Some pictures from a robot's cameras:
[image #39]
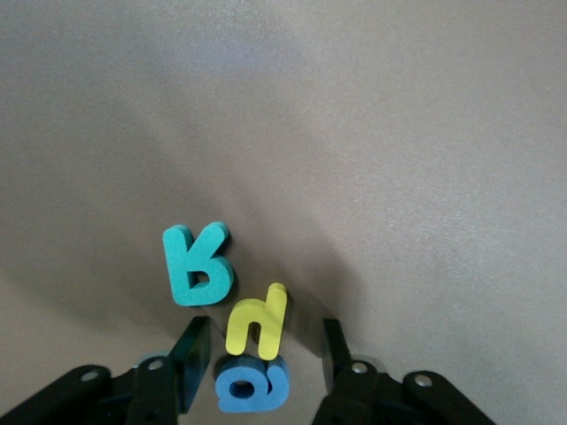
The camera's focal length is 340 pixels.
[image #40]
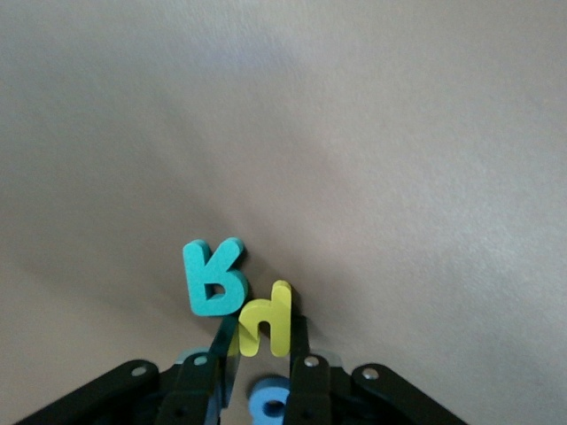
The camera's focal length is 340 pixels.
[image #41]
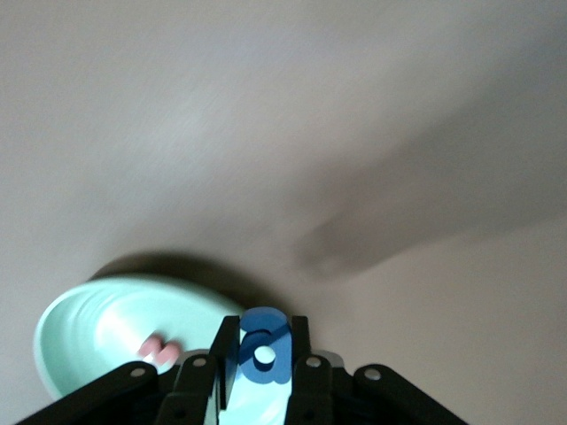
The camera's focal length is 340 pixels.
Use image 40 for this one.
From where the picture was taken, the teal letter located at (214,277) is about 14.4 cm away.
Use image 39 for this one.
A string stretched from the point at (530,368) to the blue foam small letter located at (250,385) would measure 12.6 cm.
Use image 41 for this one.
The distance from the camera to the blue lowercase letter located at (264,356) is 15.4 cm.
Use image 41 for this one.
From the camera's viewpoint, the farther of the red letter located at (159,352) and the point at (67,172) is the red letter located at (159,352).
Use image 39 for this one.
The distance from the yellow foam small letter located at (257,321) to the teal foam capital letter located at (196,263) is 3.5 cm.
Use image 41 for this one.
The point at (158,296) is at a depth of 23.0 cm.
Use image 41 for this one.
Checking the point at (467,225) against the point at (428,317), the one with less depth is the point at (467,225).
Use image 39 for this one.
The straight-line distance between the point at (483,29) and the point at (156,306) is 17.1 cm.
